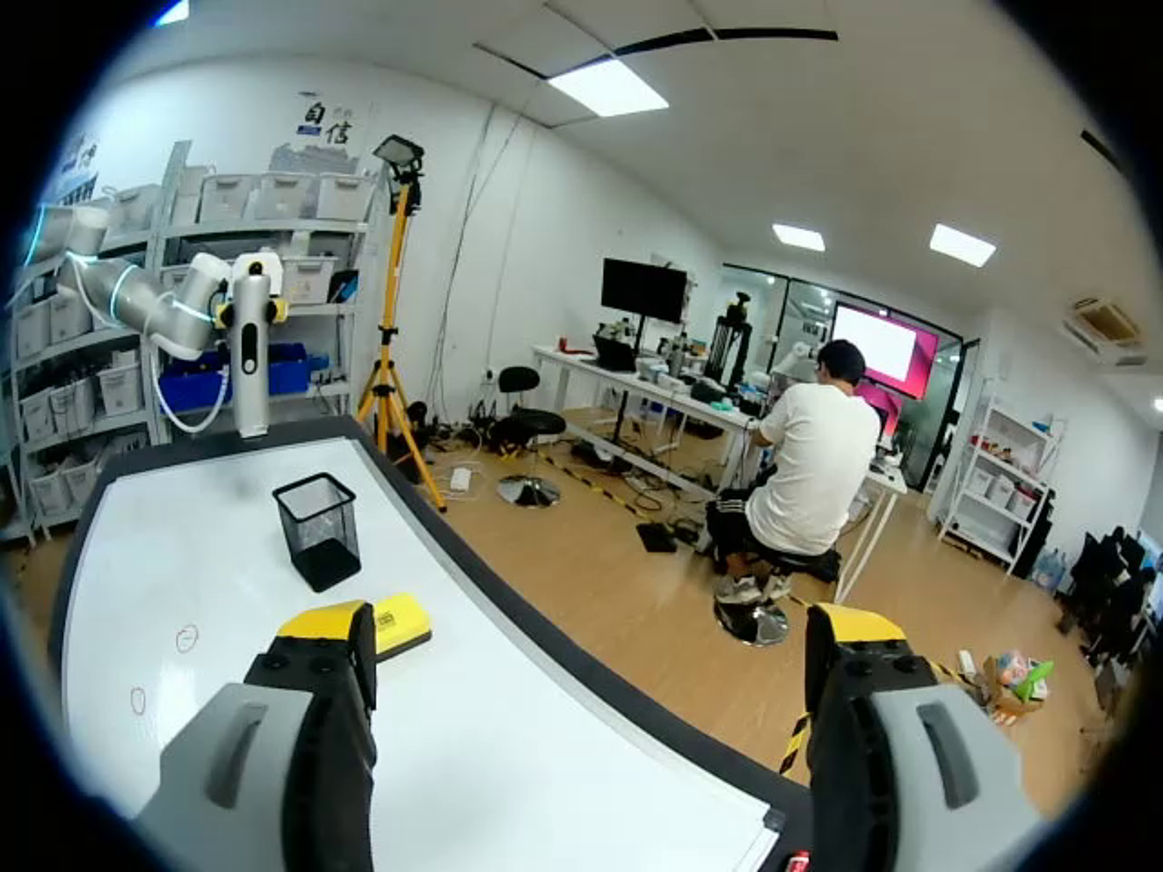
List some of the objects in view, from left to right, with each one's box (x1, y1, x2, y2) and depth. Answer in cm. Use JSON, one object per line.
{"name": "black mesh pen holder", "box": [273, 472, 362, 592], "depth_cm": 29.8}
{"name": "white storage bin", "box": [282, 258, 336, 305], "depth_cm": 126.9}
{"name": "white storage bin", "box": [316, 173, 373, 222], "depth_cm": 122.9}
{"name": "yellow tripod", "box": [356, 182, 447, 512], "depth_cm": 168.7}
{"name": "yellow sponge", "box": [374, 594, 432, 661], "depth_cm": 29.1}
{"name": "black stool", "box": [494, 367, 565, 507], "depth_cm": 202.8}
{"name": "black monitor", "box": [601, 258, 687, 323], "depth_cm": 243.0}

